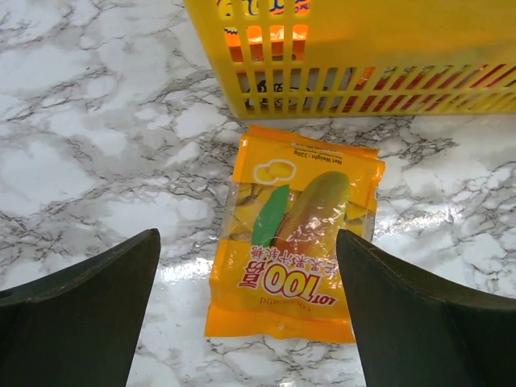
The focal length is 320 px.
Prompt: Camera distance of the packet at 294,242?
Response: From the viewpoint of this photo, the packet at 294,242 is 25.0 cm away.

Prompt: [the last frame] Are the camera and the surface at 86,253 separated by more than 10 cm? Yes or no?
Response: yes

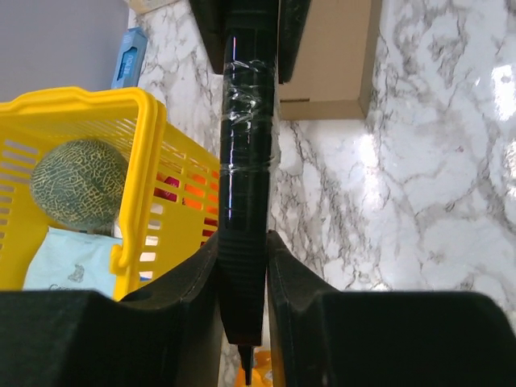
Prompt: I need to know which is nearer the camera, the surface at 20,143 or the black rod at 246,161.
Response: Of the two, the surface at 20,143 and the black rod at 246,161, the one nearest the camera is the black rod at 246,161.

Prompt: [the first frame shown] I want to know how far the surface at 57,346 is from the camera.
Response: Relative to the camera, the surface at 57,346 sits at a depth of 7.6 cm.

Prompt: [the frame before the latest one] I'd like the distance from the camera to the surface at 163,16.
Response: The camera is separated from the surface at 163,16 by 39.5 cm.

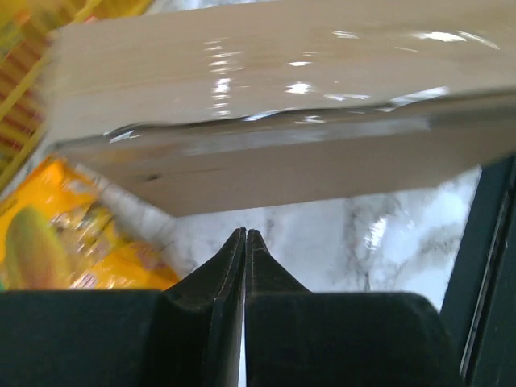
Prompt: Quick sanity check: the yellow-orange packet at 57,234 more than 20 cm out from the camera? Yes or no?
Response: yes

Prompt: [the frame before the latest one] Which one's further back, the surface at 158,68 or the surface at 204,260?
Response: Between the surface at 158,68 and the surface at 204,260, the more distant from the lens is the surface at 158,68.

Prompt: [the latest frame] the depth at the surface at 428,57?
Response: The distance from the camera to the surface at 428,57 is 13.0 cm.

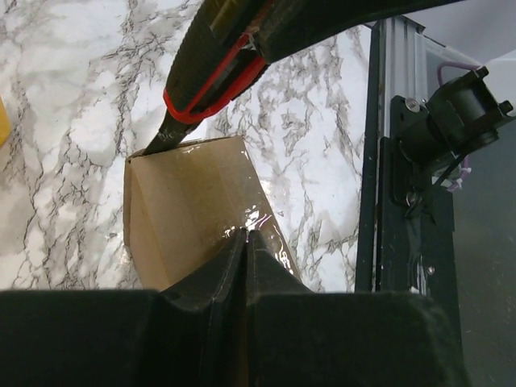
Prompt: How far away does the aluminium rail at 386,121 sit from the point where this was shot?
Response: The aluminium rail at 386,121 has a depth from the camera of 50.5 cm.

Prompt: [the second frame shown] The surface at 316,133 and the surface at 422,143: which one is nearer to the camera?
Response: Comparing how far the surface at 316,133 and the surface at 422,143 are from the camera, the nearer is the surface at 422,143.

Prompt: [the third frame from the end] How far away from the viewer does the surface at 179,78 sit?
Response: The surface at 179,78 lies at roughly 59.2 cm from the camera.

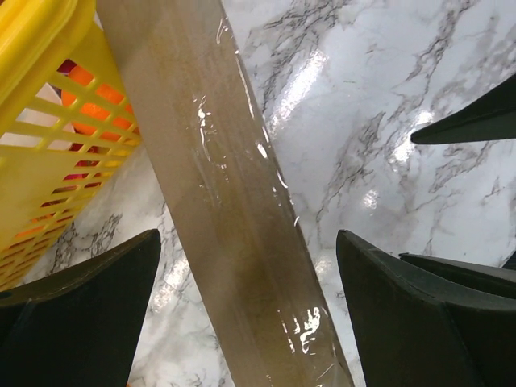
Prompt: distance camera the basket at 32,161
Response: As far as I can tell, the basket at 32,161 is 18.5 cm from the camera.

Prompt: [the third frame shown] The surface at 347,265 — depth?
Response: Relative to the camera, the surface at 347,265 sits at a depth of 29.2 cm.

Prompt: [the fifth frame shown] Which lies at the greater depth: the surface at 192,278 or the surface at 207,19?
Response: Given the surface at 192,278 and the surface at 207,19, the farther one from the lens is the surface at 192,278.

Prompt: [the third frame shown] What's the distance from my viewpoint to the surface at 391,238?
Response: The surface at 391,238 lies at roughly 29.6 cm from the camera.

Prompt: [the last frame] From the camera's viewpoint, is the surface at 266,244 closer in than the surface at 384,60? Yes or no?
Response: yes

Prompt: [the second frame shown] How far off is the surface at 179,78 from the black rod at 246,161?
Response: The 3D distance between the black rod at 246,161 and the surface at 179,78 comes to 55.5 cm.

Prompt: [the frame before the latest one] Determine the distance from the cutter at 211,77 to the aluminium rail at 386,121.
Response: The Euclidean distance from the cutter at 211,77 to the aluminium rail at 386,121 measures 46.5 cm.

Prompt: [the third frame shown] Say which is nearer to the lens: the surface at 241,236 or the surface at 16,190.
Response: Comparing how far the surface at 241,236 and the surface at 16,190 are from the camera, the nearer is the surface at 241,236.

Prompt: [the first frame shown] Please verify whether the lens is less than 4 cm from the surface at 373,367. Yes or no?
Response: no

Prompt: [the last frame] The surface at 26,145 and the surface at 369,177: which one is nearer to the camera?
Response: Of the surface at 26,145 and the surface at 369,177, the shallower in depth is the surface at 26,145.

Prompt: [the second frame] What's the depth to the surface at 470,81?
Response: From where the picture was taken, the surface at 470,81 is about 37.5 cm away.

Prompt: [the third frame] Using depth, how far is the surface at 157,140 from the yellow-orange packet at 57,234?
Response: The segment joining the surface at 157,140 and the yellow-orange packet at 57,234 has a length of 16.2 cm.

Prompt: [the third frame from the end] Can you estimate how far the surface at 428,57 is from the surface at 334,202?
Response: The Euclidean distance from the surface at 334,202 to the surface at 428,57 measures 18.8 cm.

